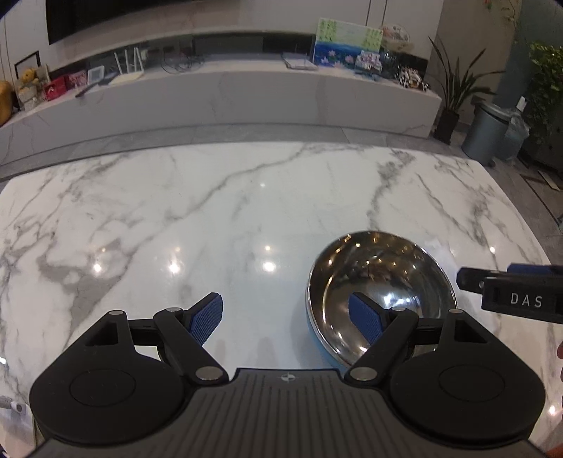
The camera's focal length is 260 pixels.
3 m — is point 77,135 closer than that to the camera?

Yes

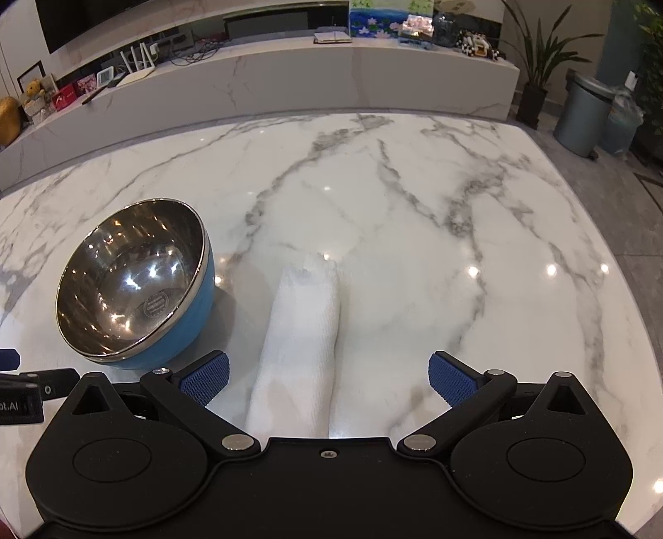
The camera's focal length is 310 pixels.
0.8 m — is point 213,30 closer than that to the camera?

No

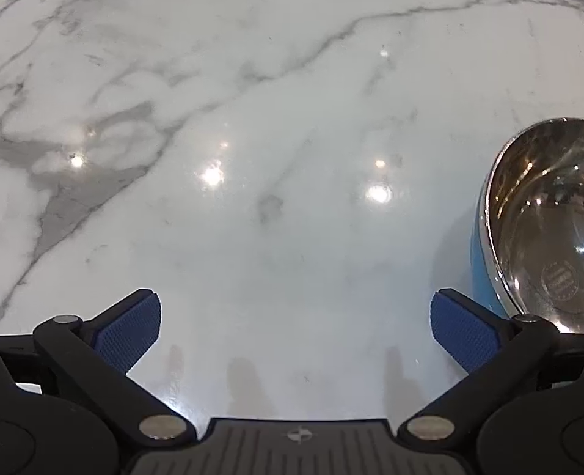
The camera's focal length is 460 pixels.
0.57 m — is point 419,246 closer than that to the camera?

Yes

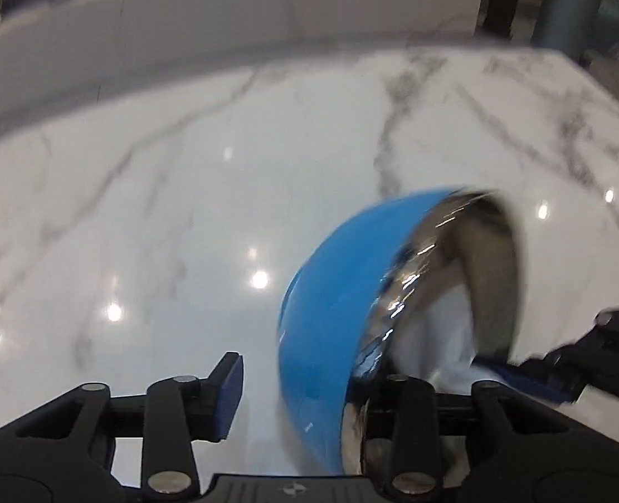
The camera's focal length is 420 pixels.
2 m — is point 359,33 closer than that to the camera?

Yes

